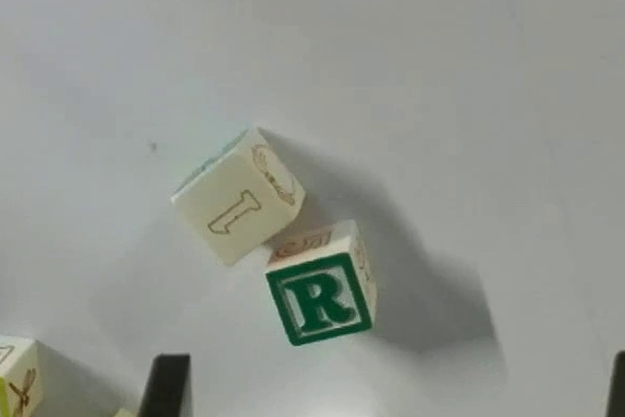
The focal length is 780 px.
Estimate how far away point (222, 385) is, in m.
0.32
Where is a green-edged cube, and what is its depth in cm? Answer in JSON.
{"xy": [320, 279], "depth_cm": 25.4}
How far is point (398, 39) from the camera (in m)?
0.25
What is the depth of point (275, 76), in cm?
26.2
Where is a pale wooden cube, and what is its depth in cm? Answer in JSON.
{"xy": [239, 199], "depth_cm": 25.2}
